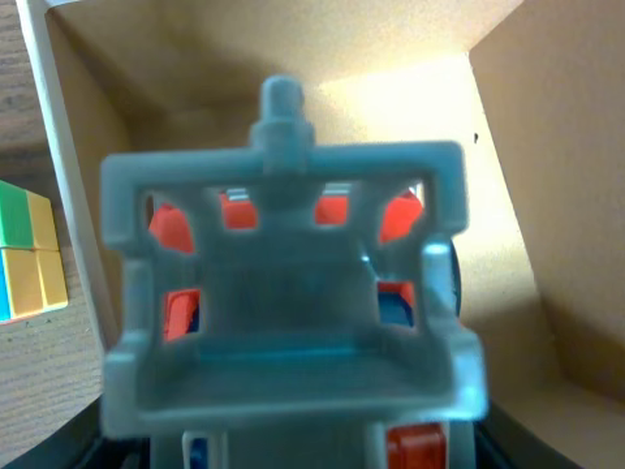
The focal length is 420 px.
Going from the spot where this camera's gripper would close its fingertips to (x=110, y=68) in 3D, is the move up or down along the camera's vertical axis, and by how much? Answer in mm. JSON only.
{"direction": "up", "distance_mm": 92}

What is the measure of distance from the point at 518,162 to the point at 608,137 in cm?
5.0

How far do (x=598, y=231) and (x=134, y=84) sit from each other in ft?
0.631

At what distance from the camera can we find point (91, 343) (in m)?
0.181

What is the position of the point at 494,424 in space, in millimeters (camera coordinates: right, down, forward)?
(27, 28, 64)

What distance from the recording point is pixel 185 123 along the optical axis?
0.197 m

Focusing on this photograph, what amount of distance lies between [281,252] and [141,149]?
14.6cm

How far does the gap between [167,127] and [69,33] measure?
7.6 centimetres

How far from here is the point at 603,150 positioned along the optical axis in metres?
0.164

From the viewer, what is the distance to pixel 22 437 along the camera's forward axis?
17.2 cm

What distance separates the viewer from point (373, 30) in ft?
0.574

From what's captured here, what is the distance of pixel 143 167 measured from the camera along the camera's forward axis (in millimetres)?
57

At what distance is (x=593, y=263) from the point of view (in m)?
0.181

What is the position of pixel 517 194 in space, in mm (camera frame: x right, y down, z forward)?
(102, -20, 217)

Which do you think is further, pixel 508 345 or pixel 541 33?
pixel 508 345

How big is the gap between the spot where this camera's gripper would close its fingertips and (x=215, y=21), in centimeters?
11.5

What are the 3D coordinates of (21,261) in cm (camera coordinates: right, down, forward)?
(-10.5, 1.0, 14.5)

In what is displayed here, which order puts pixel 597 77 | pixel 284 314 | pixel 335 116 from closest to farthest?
1. pixel 284 314
2. pixel 597 77
3. pixel 335 116

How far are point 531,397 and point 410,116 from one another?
0.151 metres

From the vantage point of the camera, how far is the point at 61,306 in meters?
0.178

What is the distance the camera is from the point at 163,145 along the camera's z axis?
0.194 metres

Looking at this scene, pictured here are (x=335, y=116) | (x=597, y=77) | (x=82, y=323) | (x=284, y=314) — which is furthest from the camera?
(x=335, y=116)

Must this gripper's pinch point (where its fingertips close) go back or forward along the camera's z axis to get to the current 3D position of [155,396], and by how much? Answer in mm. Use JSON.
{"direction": "back", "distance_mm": 39}

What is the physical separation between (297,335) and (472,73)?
0.202 m

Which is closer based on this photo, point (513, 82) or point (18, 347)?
point (18, 347)

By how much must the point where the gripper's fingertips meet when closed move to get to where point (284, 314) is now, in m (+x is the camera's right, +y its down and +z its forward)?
(0.002, -0.020, -0.020)
